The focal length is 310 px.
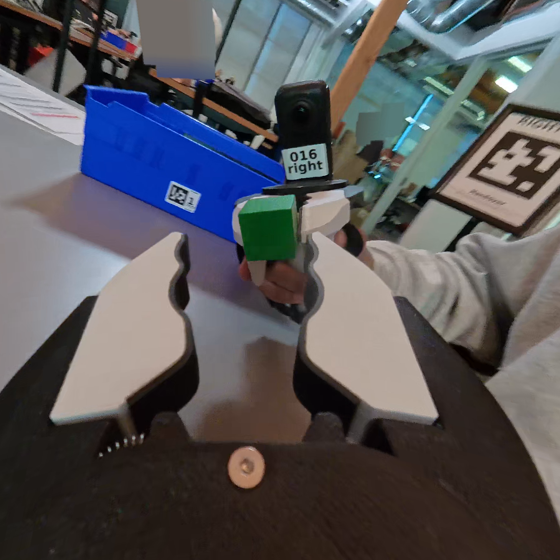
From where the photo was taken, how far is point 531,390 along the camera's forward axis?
292mm

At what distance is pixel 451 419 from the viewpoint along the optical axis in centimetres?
6.6

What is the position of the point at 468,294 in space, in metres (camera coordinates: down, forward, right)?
(0.014, 0.409, 0.228)

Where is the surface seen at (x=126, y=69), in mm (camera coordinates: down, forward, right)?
(-2710, 3564, -1981)

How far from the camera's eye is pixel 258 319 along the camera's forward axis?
1.015 ft

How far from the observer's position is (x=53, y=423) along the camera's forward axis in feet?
0.19

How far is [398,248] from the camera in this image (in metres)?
0.38

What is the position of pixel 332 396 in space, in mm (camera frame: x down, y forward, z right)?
(25, 71, 11)

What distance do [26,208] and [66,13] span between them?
103.4 cm

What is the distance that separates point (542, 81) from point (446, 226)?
1266 mm

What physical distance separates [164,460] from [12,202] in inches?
12.49

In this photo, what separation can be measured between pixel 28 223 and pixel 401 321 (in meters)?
0.30

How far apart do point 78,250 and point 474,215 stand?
88.0 centimetres

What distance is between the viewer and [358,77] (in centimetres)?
253.0

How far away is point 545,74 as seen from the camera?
8.133 ft

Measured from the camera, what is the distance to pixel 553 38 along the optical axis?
99.49 inches

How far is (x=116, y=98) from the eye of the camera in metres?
0.38

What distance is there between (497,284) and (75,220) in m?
0.48
